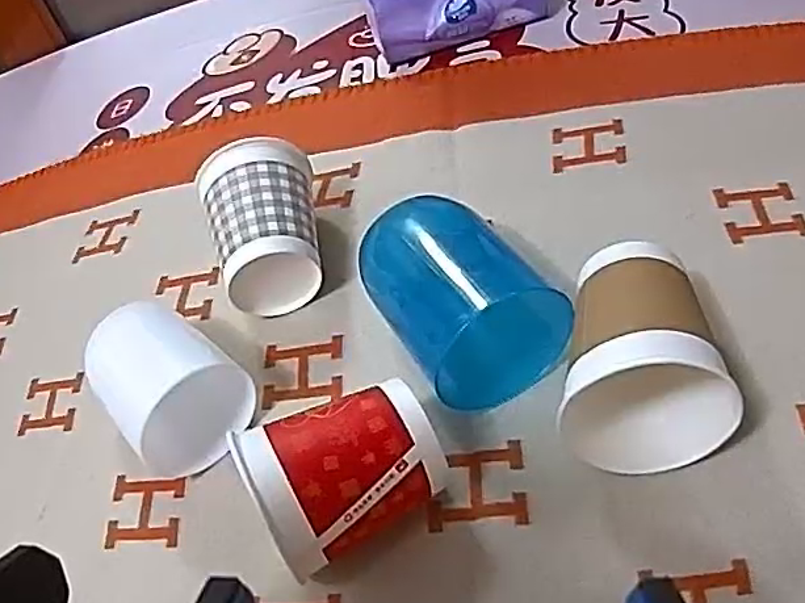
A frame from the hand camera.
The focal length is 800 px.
Question: If the blue plastic cup at (x=469, y=306) and the white cup at (x=162, y=377) traded places in a tray, with the white cup at (x=162, y=377) moving to where the blue plastic cup at (x=469, y=306) is, which way in the image would the white cup at (x=162, y=377) move, left or right?
Answer: right

Question: Would it be wrong to deny that the brown paper cup at (x=650, y=396) is to the left of the white cup at (x=162, y=377), from the camera's perspective?
Answer: no

Question: If a finger tracing straight across the picture must touch the blue plastic cup at (x=469, y=306) before the brown paper cup at (x=650, y=396), does it start from the left or right?
Answer: left

